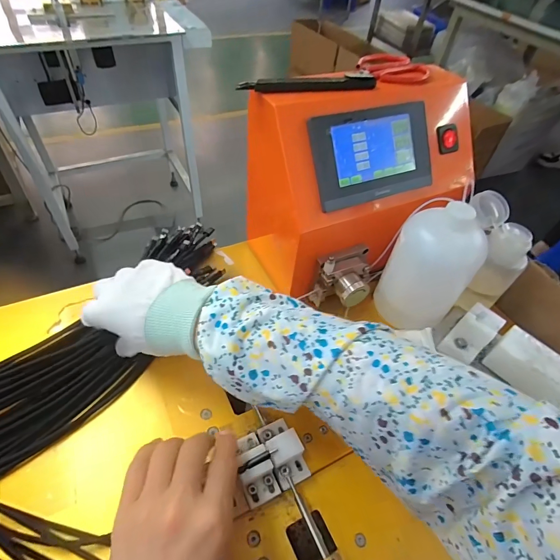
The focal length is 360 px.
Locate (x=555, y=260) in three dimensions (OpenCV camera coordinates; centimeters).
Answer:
(112.0, -7.8, 145.5)

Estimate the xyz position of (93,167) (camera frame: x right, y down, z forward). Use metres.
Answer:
(-0.825, -0.497, 1.582)

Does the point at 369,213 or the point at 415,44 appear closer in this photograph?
the point at 369,213

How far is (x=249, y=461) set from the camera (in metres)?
0.276

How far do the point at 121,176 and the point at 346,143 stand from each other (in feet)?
5.242

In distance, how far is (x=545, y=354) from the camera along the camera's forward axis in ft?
1.106

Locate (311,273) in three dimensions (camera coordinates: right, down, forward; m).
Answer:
(0.034, -0.007, 0.383)

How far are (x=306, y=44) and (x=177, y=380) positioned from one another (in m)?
2.479

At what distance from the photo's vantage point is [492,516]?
17.9 centimetres

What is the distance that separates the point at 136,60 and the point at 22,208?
77.0 centimetres

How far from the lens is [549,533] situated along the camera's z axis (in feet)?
0.520

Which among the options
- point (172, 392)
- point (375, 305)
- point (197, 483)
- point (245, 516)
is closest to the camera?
point (197, 483)

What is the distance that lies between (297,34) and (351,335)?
2.624 metres

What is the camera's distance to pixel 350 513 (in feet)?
0.927

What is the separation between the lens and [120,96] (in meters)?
1.277

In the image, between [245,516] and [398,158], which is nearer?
[245,516]

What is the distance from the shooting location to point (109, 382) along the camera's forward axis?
0.338 m

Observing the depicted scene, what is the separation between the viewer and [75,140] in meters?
2.069

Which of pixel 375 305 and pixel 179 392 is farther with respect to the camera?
pixel 375 305

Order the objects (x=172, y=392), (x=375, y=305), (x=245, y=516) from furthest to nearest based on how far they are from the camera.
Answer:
(x=375, y=305) > (x=172, y=392) > (x=245, y=516)

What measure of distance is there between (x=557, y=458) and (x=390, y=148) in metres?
0.290

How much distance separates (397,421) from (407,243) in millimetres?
193

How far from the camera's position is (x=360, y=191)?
354 millimetres
